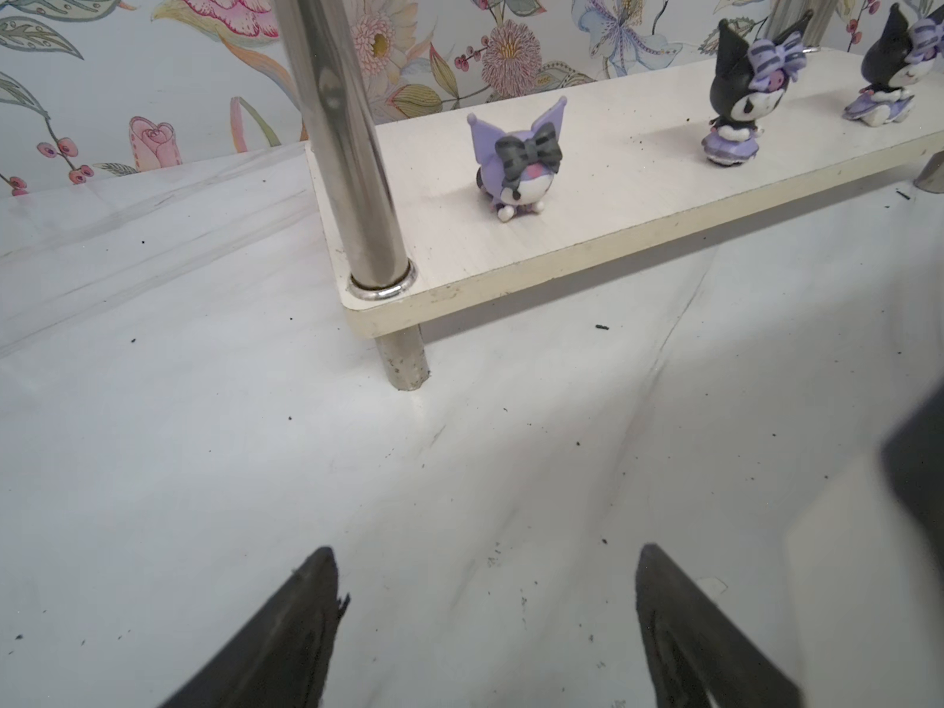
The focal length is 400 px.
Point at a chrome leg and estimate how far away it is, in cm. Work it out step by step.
Position in the image: (401, 345)
Opposite edges: (384, 367), (424, 354)
Span in pixels = sqrt((424 - 384)^2 + (367 - 354)^2) = 42 px
Actual span ≈ 2.2 cm
Depth = focal length * actual span / span in pixels = 400 * 2.2 / 42 = 21.0 cm
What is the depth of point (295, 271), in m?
0.298
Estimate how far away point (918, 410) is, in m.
0.199
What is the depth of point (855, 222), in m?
0.306
